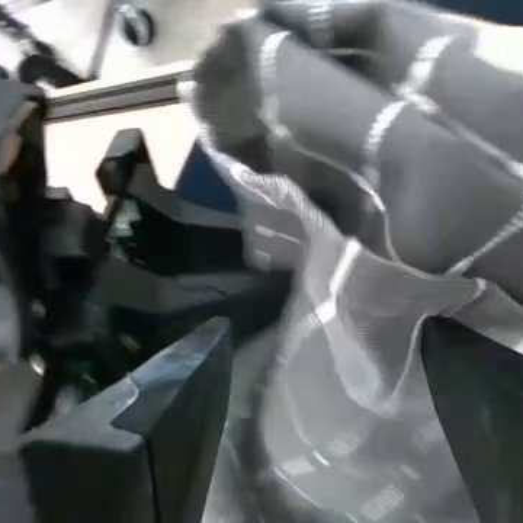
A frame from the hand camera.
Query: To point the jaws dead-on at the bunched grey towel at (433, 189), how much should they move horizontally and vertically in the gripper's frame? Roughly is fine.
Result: Translate 2 centimeters right and 3 centimeters up.
